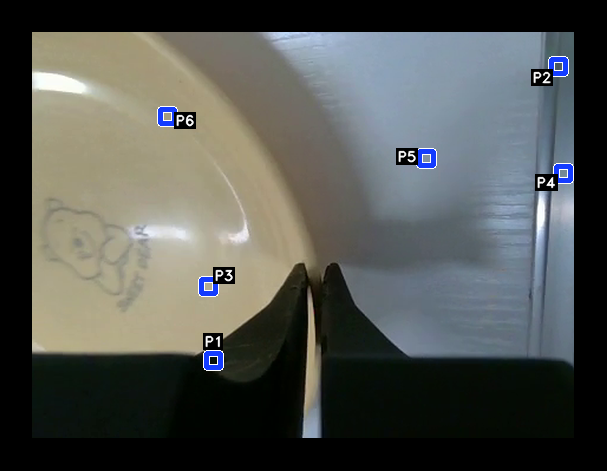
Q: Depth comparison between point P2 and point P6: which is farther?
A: point P6
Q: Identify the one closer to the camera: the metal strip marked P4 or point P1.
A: point P1
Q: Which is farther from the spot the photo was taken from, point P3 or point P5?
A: point P3
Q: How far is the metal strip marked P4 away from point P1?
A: 9.8 cm
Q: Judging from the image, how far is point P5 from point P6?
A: 7.9 cm
